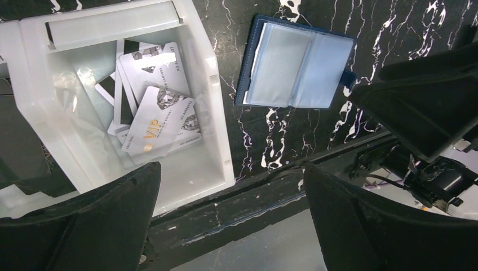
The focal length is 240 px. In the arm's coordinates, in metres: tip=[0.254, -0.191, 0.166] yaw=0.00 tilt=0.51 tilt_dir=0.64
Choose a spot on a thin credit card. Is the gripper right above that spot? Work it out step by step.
Thin credit card: pixel (164, 108)
Spot straight below the gripper: (178, 88)
Offset right in the image ~ -0.017 m
Offset up in the image ~ -0.017 m
Image right, in the arm's axes = (cos(yaw), sin(yaw)) = (cos(0.00), sin(0.00)) = (1.000, 0.000)
Image up, in the arm's axes = (-sin(yaw), cos(yaw)) = (0.000, 1.000)
Move = offset right * image right + offset up * image up = -0.017 * (1.000, 0.000) + (-0.017) * (0.000, 1.000) = (-0.017, -0.017) m
Target = tip + move = (0.254, -0.191) + (-0.017, -0.017) = (0.237, -0.208) m
Length of the move = sqrt((-0.017)**2 + (-0.017)**2) = 0.024 m
Lined up (within 0.02 m)? 0.024 >= 0.02, so no
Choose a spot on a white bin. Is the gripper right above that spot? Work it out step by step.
White bin: pixel (67, 112)
Spot straight below the gripper: (178, 88)
Offset right in the image ~ -0.088 m
Offset up in the image ~ 0.021 m (measured parallel to the ground, though from here the point appears below the landing spot)
Image right, in the arm's axes = (cos(yaw), sin(yaw)) = (cos(0.00), sin(0.00)) = (1.000, 0.000)
Image up, in the arm's axes = (-sin(yaw), cos(yaw)) = (0.000, 1.000)
Move = offset right * image right + offset up * image up = -0.088 * (1.000, 0.000) + 0.021 * (0.000, 1.000) = (-0.088, 0.021) m
Target = tip + move = (0.254, -0.191) + (-0.088, 0.021) = (0.166, -0.170) m
Length of the move = sqrt((-0.088)**2 + 0.021**2) = 0.090 m
Lined up (within 0.02 m)? 0.090 >= 0.02, so no
